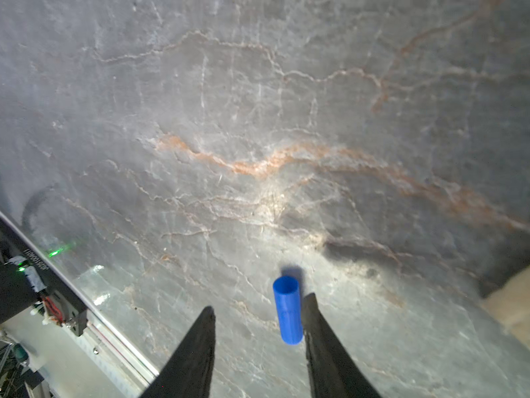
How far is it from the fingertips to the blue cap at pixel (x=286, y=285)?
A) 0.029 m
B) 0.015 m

A

